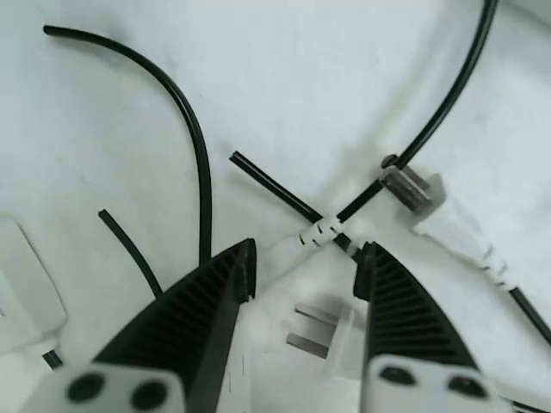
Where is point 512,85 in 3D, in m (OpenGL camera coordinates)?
(0.071, 0.034, -0.115)

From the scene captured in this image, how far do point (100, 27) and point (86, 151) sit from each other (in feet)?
0.147

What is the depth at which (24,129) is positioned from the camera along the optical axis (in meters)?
0.154

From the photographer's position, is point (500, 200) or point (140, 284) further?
point (140, 284)

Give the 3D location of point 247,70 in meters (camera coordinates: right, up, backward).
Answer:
(-0.008, 0.043, -0.130)

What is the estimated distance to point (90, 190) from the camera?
0.500ft

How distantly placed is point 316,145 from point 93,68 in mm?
85

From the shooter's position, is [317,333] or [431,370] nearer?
[431,370]

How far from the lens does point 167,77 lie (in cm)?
13.6

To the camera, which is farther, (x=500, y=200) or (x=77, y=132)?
(x=77, y=132)

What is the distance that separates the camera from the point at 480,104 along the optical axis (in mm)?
118

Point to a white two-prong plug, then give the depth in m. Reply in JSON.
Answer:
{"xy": [340, 336], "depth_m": 0.138}

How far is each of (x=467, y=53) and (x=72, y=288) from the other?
170 millimetres

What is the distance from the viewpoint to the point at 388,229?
0.131 meters

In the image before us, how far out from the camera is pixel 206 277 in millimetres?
109

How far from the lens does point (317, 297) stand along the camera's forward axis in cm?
14.1

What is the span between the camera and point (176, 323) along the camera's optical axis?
0.303ft

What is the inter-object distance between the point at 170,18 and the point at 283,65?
4.2 cm
